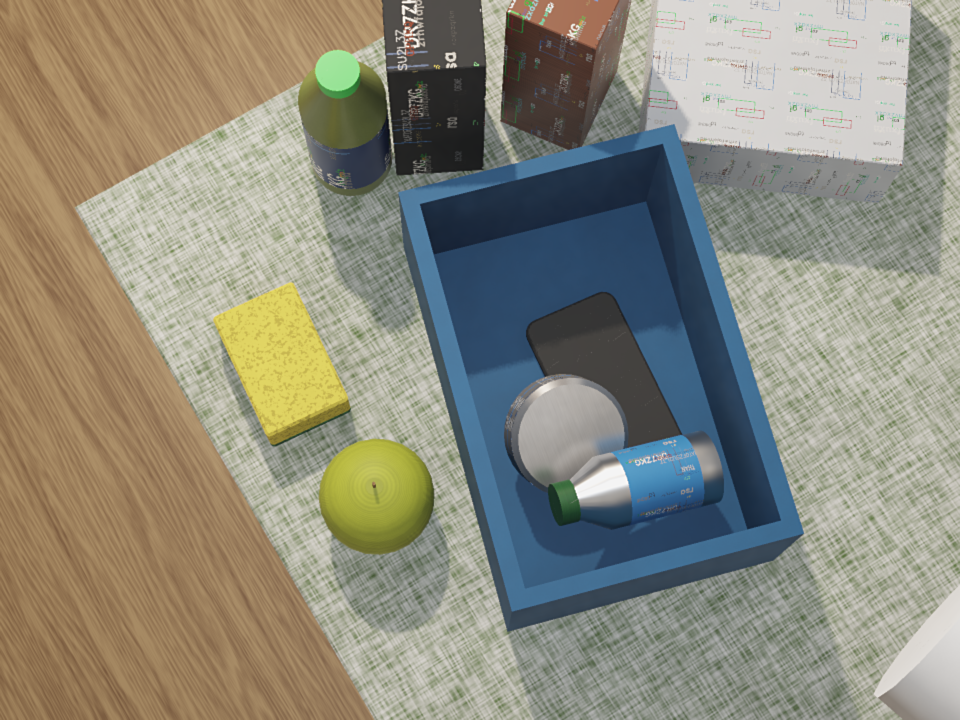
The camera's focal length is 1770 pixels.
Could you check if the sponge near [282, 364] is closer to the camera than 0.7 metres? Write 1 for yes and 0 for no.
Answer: 0
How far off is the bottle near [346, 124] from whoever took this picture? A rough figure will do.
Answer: 1.2 metres
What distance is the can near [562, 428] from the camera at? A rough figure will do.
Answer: 1.2 metres
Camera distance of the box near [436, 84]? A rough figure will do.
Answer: 1.2 metres
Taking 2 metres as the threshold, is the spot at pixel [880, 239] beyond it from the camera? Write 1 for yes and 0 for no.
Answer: 0
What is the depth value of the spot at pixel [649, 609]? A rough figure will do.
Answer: 1.3 metres
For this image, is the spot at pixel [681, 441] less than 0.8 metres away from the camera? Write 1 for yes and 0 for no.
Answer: 0
